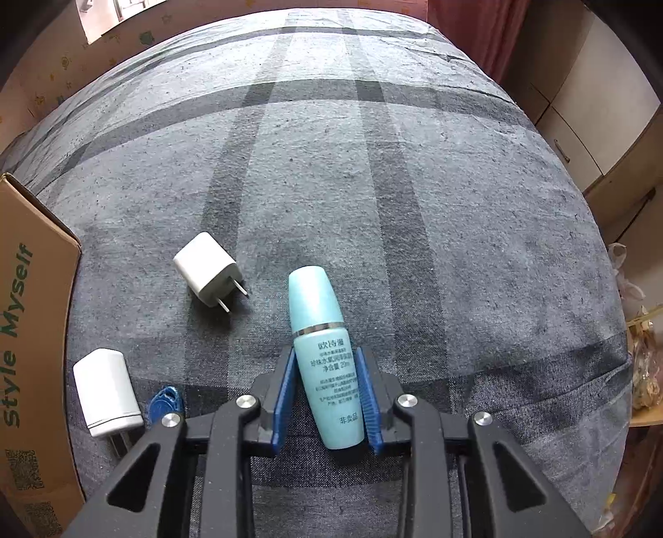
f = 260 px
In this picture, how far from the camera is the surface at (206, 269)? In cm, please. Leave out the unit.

12.0

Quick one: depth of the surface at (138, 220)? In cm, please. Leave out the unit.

15.3

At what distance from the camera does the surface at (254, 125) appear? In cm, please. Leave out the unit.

18.5

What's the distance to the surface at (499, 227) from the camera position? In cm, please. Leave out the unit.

14.7

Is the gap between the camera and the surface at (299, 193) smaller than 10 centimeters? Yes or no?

no

